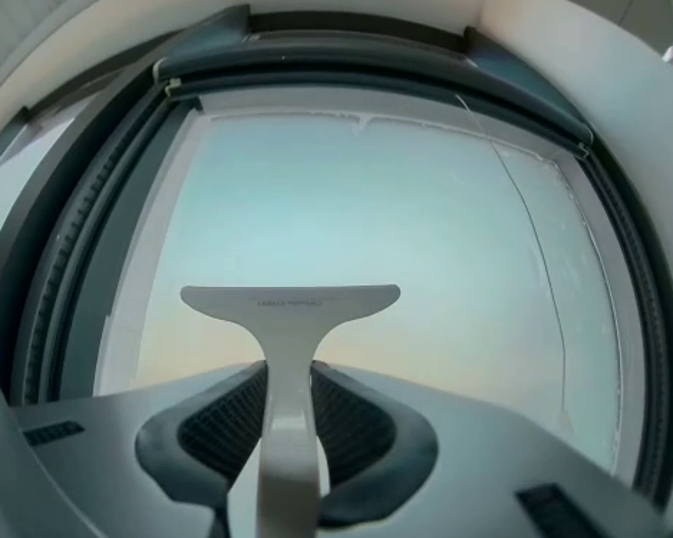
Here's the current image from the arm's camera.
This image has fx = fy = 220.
[request] Estimate depth: the point at (159, 192). (in centimetres) Number only.
[reply] 22.3
[request] How distant is the point at (138, 95) from the point at (207, 79) in centimetres? Number only.
[reply] 10.7
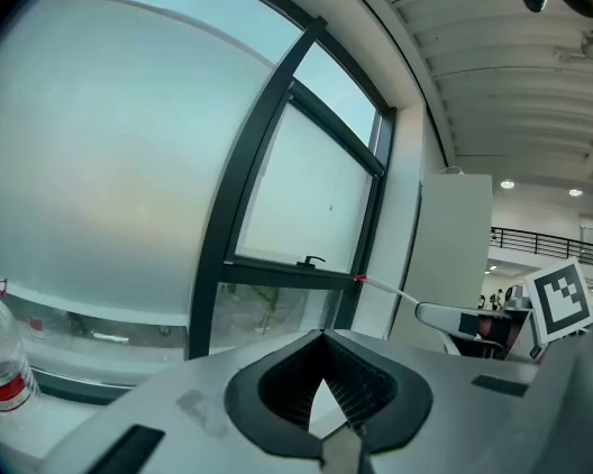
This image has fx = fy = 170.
[request] Estimate depth: the point at (348, 210). (in centimetres) Number only.
[reply] 108.6
[request] How distant is the point at (210, 261) from the point at (416, 125) in centimetres? Number only.
[reply] 160.0
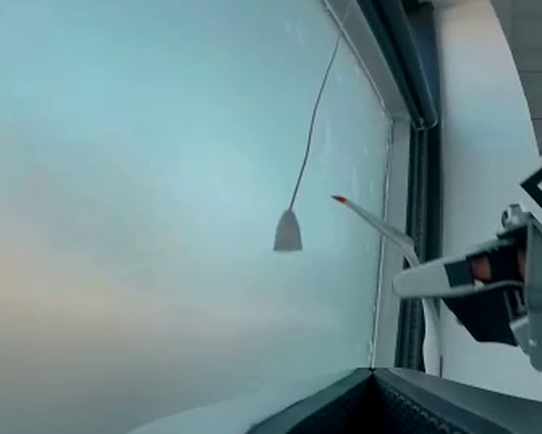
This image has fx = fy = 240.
[request] Estimate depth: the point at (371, 261). (in centimetres) Number only.
[reply] 43.1
[request] How distant is the point at (321, 153) from the point at (521, 120) in centimetres? Number only.
[reply] 55.8
